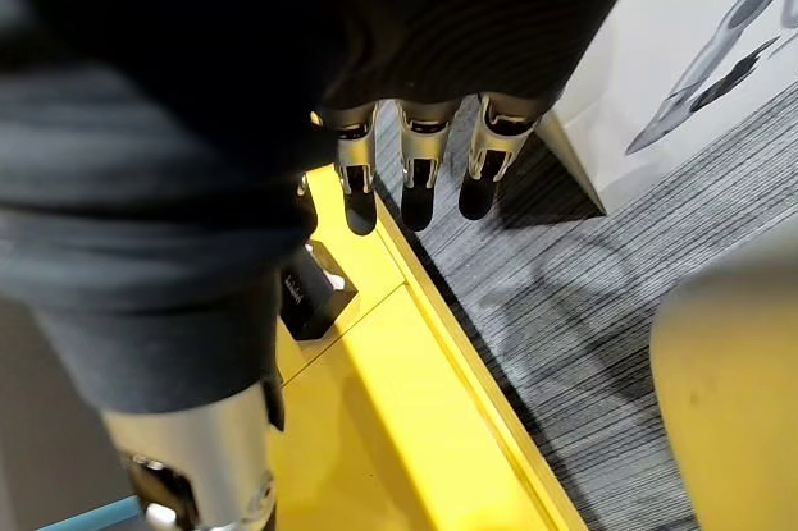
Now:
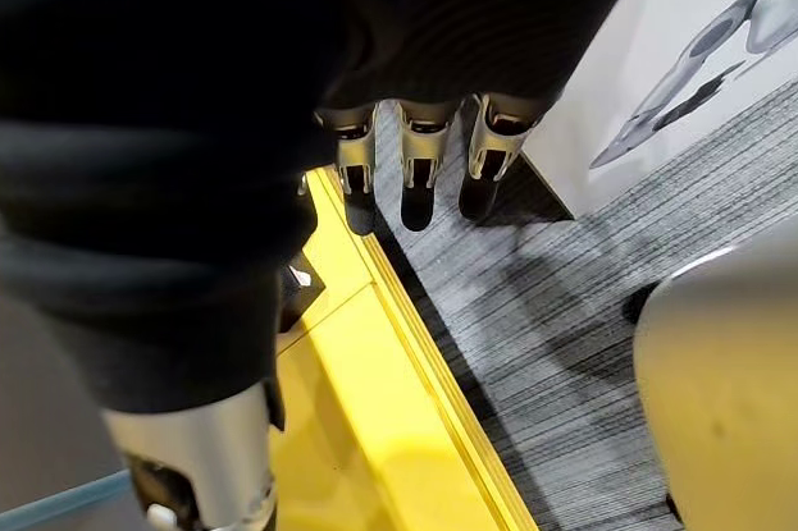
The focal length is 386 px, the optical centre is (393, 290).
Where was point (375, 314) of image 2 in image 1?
[409, 314]
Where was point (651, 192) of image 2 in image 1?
[685, 183]
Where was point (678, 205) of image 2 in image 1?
[715, 194]
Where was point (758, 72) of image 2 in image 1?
[791, 50]
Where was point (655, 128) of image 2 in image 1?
[691, 109]
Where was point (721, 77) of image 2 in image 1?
[756, 54]
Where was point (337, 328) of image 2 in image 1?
[371, 330]
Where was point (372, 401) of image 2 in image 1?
[408, 403]
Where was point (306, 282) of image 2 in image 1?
[340, 285]
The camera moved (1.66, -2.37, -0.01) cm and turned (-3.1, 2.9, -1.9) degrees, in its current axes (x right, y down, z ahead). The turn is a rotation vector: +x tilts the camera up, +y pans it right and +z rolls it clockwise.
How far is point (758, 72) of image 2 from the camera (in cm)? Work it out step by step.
In image 1: (791, 50)
Lens distortion: too large to triangulate
Estimated depth ~ 34.2 cm
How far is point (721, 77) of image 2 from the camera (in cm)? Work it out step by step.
In image 1: (756, 54)
Lens distortion: too large to triangulate
Estimated depth ~ 30.5 cm
